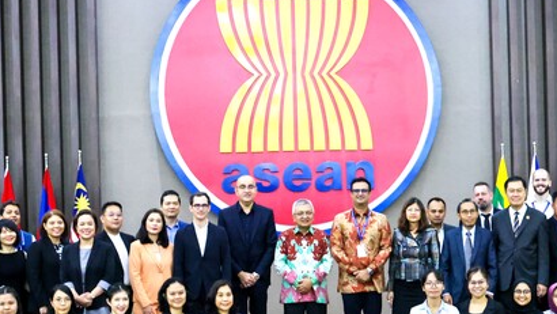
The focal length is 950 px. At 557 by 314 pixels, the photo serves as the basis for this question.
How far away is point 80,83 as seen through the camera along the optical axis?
8256mm

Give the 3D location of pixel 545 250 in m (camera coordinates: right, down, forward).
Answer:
(1.55, 0.54, 5.45)

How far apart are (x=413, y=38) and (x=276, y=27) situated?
119 centimetres

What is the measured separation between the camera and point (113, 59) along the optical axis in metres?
8.29

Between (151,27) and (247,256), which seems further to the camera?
(151,27)

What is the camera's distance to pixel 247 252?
5.72 m

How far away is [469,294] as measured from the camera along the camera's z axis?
547 cm

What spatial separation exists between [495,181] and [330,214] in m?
1.44

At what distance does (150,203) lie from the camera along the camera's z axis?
27.0 feet

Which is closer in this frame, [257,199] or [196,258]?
[196,258]

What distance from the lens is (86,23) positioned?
8236 millimetres

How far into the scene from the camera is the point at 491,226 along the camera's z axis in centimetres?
571

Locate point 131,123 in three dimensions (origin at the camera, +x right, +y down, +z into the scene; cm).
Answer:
(-127, -29, 827)

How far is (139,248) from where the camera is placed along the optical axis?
538 centimetres

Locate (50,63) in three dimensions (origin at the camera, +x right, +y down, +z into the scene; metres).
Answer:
(-1.94, -0.80, 8.23)

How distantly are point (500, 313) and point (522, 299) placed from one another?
0.14m

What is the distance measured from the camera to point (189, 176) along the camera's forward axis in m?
8.13

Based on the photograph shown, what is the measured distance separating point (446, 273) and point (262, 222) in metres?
1.14

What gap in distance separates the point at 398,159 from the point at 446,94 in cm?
71

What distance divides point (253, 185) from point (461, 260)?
4.32 feet

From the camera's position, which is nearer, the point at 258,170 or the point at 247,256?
the point at 247,256
